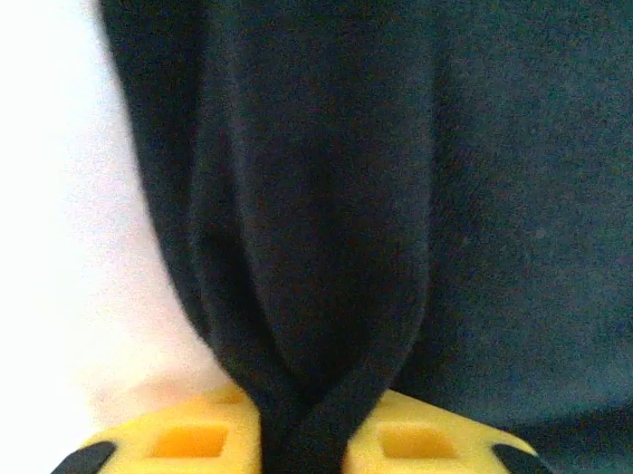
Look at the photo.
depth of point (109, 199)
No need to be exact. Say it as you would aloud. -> Seven centimetres.
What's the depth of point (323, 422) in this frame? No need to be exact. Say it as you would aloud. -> Seven centimetres.
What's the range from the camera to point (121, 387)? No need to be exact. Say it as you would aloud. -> Eight centimetres.
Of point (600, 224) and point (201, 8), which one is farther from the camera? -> Point (600, 224).
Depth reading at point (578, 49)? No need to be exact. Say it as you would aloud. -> Eight centimetres.
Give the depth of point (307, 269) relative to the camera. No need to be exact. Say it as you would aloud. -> Eight centimetres.
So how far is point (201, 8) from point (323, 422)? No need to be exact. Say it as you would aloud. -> Seven centimetres.
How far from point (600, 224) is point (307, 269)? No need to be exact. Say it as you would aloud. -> Six centimetres.
